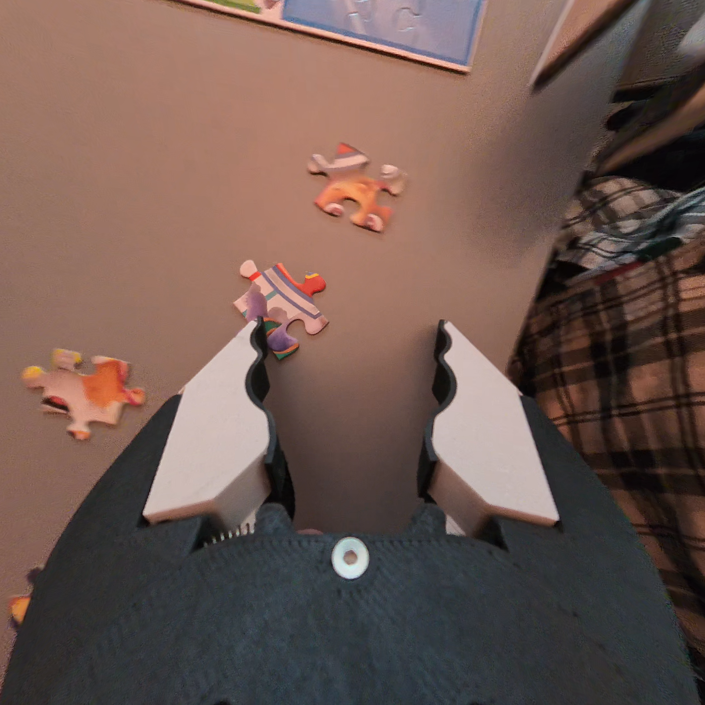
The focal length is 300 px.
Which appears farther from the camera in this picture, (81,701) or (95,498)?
(95,498)

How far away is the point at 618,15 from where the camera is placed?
83mm

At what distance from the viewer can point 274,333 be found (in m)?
0.15

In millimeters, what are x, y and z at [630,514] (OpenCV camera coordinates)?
(194, 113, 206)

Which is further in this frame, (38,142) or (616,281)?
(616,281)

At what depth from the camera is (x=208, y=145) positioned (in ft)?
0.50

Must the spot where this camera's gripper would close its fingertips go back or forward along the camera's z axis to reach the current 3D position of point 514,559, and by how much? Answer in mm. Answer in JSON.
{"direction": "back", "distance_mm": 103}

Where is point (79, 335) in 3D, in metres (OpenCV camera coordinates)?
(-0.139, -0.009, 0.151)

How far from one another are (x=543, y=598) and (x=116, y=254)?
203 millimetres

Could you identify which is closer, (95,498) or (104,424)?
(95,498)

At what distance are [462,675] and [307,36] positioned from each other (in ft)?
0.78

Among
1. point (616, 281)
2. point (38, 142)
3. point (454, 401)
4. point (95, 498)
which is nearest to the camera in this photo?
point (95, 498)

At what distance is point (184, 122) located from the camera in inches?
5.97

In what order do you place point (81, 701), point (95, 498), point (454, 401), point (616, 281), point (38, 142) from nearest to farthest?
1. point (81, 701)
2. point (95, 498)
3. point (454, 401)
4. point (38, 142)
5. point (616, 281)

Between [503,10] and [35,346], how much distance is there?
0.30 meters

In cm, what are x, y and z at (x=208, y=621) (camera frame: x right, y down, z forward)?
(-2.1, 3.9, 4.2)

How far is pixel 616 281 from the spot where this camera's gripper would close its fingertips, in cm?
21.9

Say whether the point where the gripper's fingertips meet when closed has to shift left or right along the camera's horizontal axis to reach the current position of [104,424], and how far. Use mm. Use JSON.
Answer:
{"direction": "left", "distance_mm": 126}

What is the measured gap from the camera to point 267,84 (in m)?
0.15

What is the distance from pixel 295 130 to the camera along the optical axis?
6.02 inches

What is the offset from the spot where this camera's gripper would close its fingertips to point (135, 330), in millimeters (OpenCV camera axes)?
(-111, 4, 0)

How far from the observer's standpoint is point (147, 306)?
15.2cm

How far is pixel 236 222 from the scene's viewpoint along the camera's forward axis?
152mm

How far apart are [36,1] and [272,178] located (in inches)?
5.83

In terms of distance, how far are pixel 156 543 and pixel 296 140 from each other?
0.17 meters

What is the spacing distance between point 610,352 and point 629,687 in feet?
0.80

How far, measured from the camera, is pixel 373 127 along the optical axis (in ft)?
0.50
